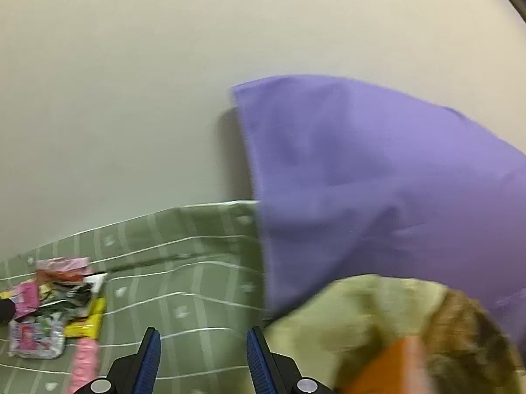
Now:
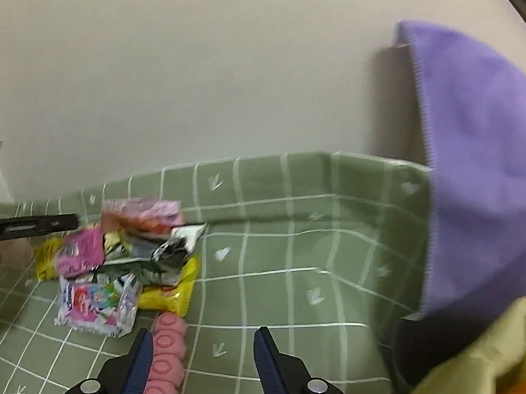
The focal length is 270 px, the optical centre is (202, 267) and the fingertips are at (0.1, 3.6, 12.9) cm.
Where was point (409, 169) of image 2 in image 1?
[240, 206]
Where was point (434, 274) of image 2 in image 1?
[274, 280]
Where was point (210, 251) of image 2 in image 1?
[113, 291]
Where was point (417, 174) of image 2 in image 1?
[247, 207]
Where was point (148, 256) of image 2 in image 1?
[66, 296]
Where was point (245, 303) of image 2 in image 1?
[138, 325]
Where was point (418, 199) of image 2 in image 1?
[253, 226]
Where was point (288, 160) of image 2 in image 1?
[155, 217]
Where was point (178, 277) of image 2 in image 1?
[86, 309]
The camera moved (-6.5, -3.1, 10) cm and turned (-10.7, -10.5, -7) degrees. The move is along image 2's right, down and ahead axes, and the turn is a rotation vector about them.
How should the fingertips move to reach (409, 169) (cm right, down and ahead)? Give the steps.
Same point in image 1: (240, 206)
Lens distortion: too large to triangulate
Estimated depth ≈ 16.0 cm
Right of the camera ≈ 16.8 cm
Down from the camera ≈ -8.0 cm
From the fingertips = (right, down, depth) - fingertips = (16.8, -8.0, 16.0) - (0.1, 3.6, 12.9) = (16.7, -11.6, 3.1) cm
Between the fingers? no
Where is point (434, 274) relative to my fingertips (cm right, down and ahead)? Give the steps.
Same point in image 1: (274, 280)
Lens distortion: too large to triangulate
Estimated depth ≈ 16.1 cm
Right of the camera ≈ 19.2 cm
Down from the camera ≈ 0.5 cm
From the fingertips = (right, down, depth) - fingertips = (19.2, 0.5, 16.1) - (0.1, 3.6, 12.9) = (19.1, -3.1, 3.2) cm
Between the fingers? no
